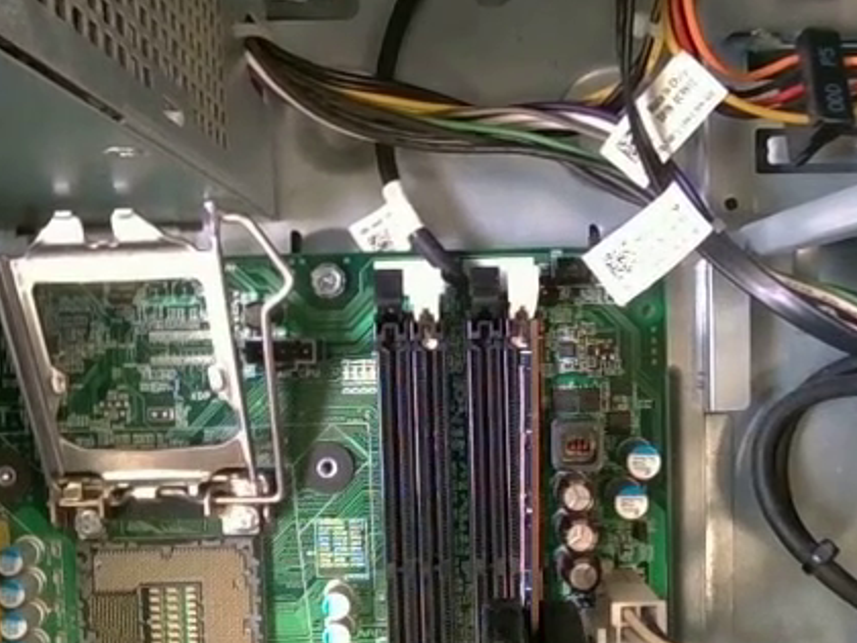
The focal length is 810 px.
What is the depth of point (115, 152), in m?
0.117
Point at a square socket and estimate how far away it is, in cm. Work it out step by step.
Pixel: (174, 619)
Opposite edges: (84, 629), (260, 629)
Apparent size = 260 - 84 = 176 px
True size ≈ 4.1 cm
Distance = focal length * true size / apparent size = 810 * 4.1 / 176 = 18.9 cm
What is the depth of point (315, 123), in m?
0.192
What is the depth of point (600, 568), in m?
0.185
